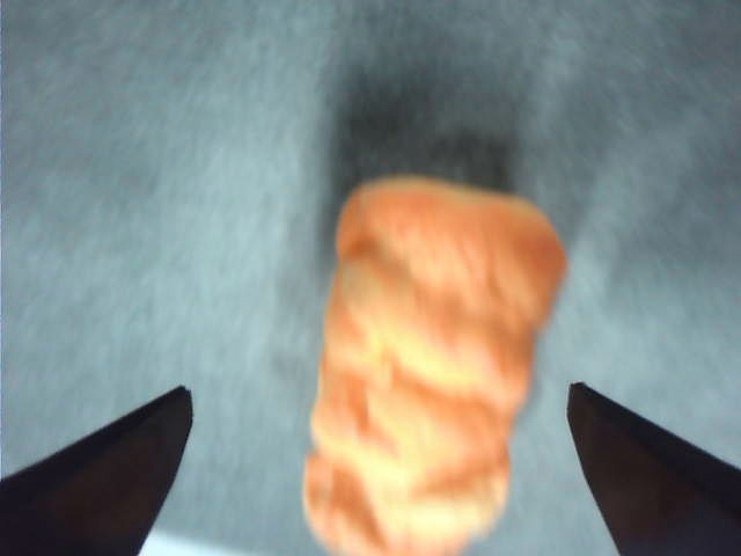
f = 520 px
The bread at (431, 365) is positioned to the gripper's right.
